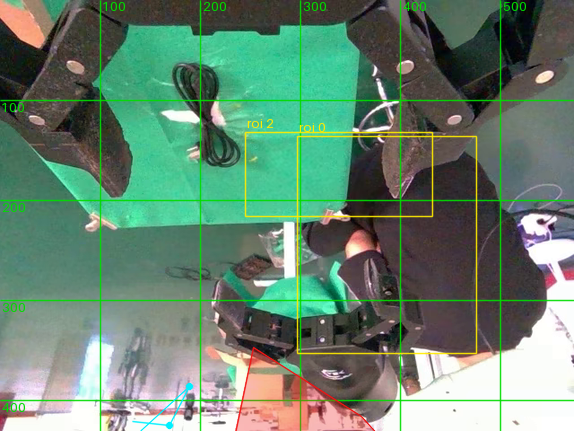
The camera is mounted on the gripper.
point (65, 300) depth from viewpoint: 305 cm
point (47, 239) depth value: 234 cm
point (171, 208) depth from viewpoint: 91 cm
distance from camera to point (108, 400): 581 cm
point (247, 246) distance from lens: 250 cm
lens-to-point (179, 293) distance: 302 cm
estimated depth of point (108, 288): 291 cm
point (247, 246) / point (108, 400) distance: 483 cm
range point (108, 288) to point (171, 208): 234 cm
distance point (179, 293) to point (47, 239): 103 cm
